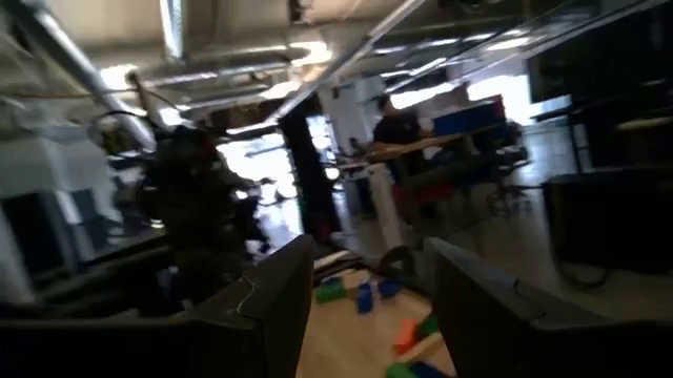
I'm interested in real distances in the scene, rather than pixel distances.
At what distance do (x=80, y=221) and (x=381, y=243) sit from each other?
11.623 ft

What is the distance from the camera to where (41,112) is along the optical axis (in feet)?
13.715

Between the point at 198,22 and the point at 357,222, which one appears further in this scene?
the point at 357,222

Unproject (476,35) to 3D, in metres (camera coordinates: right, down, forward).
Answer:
(1.845, -2.113, 4.594)

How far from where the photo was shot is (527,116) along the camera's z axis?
11.406 feet

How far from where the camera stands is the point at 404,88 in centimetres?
516.8

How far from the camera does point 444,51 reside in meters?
4.893

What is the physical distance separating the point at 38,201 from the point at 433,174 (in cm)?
448.7

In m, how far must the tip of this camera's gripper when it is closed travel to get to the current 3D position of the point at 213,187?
0.504

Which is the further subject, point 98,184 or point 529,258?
point 98,184

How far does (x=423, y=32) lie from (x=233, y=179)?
5.063 meters

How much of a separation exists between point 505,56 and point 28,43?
17.149 ft

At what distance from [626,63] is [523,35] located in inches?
72.85

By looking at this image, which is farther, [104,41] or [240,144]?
[240,144]

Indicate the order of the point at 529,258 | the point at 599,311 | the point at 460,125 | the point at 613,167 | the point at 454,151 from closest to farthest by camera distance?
the point at 599,311
the point at 529,258
the point at 613,167
the point at 460,125
the point at 454,151

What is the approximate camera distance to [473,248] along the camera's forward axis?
9.882 feet

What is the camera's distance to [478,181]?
141.84 inches

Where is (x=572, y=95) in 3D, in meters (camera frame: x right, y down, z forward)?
(2.055, -0.854, 3.001)

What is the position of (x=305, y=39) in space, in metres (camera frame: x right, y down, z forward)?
(-0.482, -2.115, 4.741)

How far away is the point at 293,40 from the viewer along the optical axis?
185.07 inches

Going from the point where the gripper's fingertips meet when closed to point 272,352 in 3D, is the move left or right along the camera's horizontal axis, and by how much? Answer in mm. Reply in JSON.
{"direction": "left", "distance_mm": 24}

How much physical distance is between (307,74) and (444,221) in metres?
3.127

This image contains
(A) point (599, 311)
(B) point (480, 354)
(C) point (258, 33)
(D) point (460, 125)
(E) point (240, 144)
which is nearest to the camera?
(B) point (480, 354)

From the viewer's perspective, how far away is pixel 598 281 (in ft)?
6.552

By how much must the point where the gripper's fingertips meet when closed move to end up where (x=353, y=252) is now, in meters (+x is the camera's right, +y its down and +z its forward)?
(0.027, 0.151, 0.840)

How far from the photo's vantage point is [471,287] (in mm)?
76

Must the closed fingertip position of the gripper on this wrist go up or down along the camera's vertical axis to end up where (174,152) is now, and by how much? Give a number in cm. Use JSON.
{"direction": "up", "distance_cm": 7.9}
